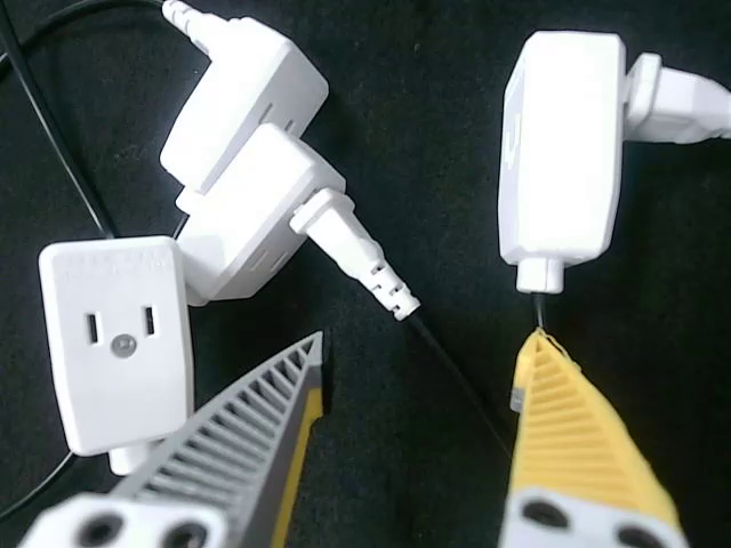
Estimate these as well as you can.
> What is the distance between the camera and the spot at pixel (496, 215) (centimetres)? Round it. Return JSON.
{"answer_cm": 14}
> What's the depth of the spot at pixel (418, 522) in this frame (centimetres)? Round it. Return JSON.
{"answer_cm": 14}
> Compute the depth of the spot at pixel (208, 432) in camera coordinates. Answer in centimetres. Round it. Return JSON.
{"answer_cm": 9}
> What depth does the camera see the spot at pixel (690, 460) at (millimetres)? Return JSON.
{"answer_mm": 119}
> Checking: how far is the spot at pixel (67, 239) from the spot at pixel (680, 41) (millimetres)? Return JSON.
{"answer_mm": 200}
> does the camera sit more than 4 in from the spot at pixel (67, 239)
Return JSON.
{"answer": true}
